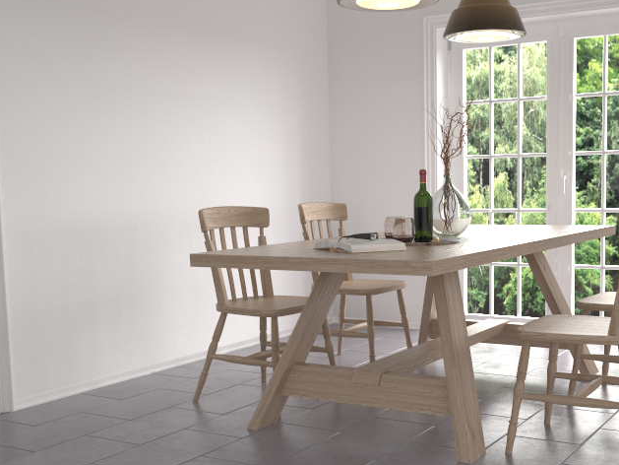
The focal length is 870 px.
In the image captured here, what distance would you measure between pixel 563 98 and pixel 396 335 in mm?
1859

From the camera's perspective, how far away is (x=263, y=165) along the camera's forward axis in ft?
18.4

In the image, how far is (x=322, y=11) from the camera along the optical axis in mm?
6149

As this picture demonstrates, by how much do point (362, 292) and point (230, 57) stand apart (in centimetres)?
176

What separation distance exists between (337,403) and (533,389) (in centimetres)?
96

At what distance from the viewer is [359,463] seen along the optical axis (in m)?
3.08

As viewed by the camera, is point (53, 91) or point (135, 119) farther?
point (135, 119)

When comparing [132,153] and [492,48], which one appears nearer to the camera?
[132,153]

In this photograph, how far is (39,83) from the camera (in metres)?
4.16

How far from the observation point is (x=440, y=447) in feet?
10.6

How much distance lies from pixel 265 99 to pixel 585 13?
2.04 metres

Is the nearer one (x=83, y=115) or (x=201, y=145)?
(x=83, y=115)

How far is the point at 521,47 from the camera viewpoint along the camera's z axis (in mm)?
5638

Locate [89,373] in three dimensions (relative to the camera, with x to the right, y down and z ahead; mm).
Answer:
(-1097, 706, 4401)

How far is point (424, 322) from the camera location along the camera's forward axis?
4.73m

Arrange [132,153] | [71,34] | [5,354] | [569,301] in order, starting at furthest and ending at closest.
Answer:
[569,301]
[132,153]
[71,34]
[5,354]

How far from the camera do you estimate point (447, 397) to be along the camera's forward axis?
3.20 metres

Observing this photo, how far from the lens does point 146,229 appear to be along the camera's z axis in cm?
473

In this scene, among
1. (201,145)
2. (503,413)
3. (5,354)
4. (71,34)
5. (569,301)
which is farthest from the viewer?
(569,301)

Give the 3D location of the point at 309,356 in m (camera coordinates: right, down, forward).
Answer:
(0.00, 0.72, 5.10)

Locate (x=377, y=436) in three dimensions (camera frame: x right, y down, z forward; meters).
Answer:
(0.27, 0.81, 3.40)

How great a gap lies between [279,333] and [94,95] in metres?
2.06

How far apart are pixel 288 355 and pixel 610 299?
1.48 metres
